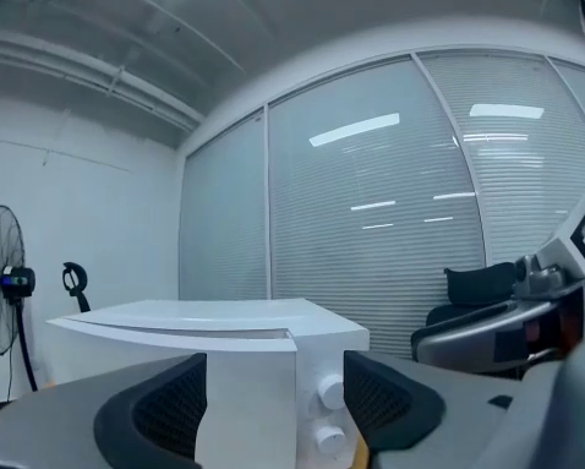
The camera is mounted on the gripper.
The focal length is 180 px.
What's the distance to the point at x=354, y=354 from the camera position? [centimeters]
7 centimeters

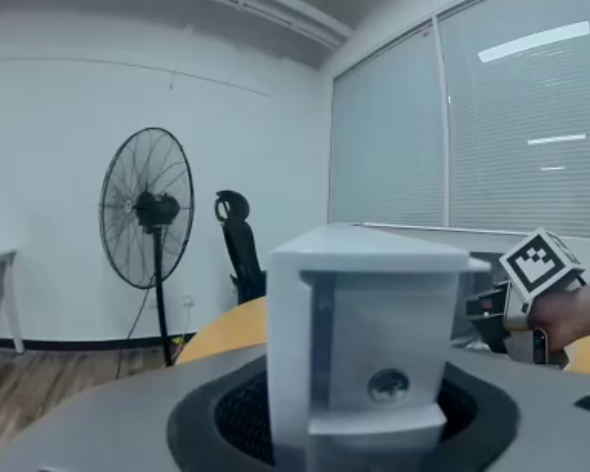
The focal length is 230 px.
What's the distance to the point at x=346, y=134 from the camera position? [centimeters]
176 centimeters

